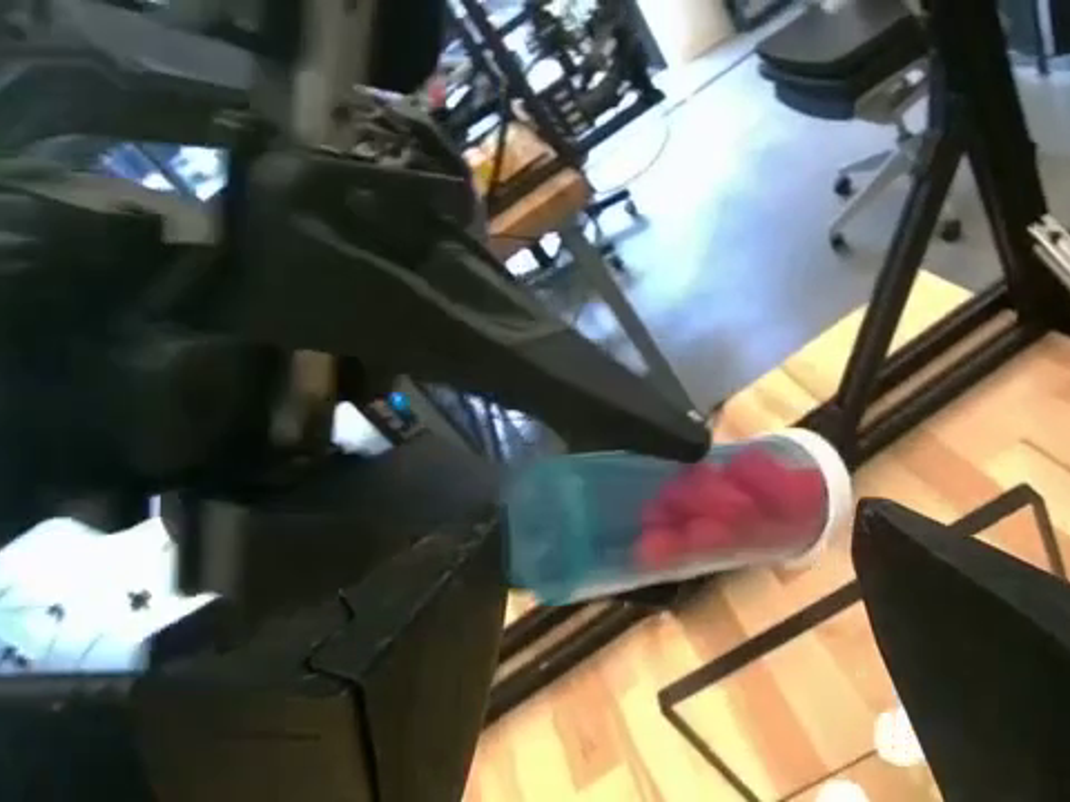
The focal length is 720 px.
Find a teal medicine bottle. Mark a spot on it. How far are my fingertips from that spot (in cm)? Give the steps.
Where the fingertips would meet: at (680, 534), depth: about 11.0 cm
Teal medicine bottle: at (672, 513), depth: about 11.4 cm
Ahead = object depth - fingertip depth = 11.4 - 11.0 = 0.4 cm
Right of the fingertips: about -0.1 cm
Down from the fingertips: about -0.2 cm
Straight-line distance = sqrt(ahead^2 + right^2 + down^2) = sqrt(0.4^2 + (-0.1)^2 + (-0.2)^2) = 0.5 cm
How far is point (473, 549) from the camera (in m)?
0.087
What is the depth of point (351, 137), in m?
0.129
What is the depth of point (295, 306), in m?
0.116
